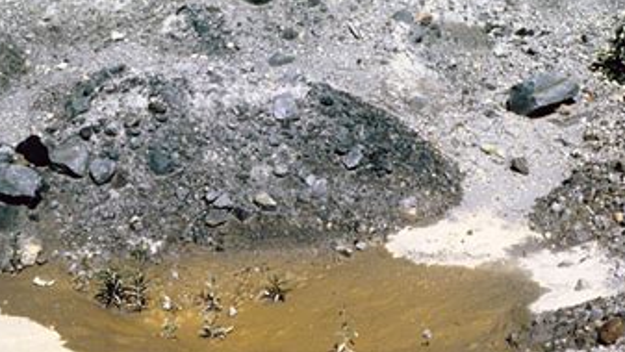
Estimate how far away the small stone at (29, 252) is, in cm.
1310.9
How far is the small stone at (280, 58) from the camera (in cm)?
1528.1
